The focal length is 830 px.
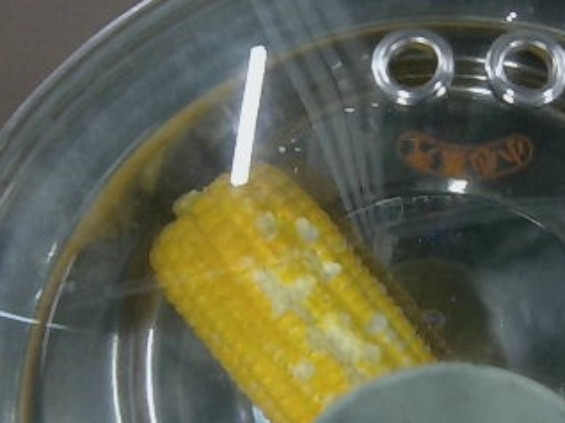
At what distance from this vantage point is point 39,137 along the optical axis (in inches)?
7.51

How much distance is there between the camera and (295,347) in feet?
0.726

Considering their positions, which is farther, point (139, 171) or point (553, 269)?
point (553, 269)

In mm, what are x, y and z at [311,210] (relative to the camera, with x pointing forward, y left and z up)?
(229, -8, 0)

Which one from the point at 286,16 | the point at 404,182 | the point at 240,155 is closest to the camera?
the point at 286,16

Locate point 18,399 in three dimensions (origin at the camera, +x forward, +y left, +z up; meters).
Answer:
(0.204, 0.062, -0.045)

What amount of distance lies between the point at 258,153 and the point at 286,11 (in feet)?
0.136

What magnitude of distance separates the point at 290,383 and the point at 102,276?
0.184 ft

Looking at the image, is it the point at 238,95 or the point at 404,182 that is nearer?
the point at 238,95

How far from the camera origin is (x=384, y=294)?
23.5 cm

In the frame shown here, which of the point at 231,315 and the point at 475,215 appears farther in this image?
the point at 475,215

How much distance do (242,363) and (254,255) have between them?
3.1cm

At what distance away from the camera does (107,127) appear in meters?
0.195

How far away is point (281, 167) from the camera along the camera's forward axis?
22.6cm

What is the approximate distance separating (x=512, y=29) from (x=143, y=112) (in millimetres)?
87

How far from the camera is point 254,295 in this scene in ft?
0.728

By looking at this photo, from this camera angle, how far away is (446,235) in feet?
0.873

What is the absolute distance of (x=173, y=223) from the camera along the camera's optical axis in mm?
222

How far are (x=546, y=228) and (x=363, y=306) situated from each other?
0.241ft

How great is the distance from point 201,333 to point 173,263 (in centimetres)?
2.2

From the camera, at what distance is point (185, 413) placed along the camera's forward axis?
0.240 meters

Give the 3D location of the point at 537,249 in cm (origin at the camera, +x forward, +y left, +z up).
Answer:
(26.1, -8.3, -1.2)

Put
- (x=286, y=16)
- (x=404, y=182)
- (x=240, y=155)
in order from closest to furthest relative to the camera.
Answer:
(x=286, y=16) → (x=240, y=155) → (x=404, y=182)
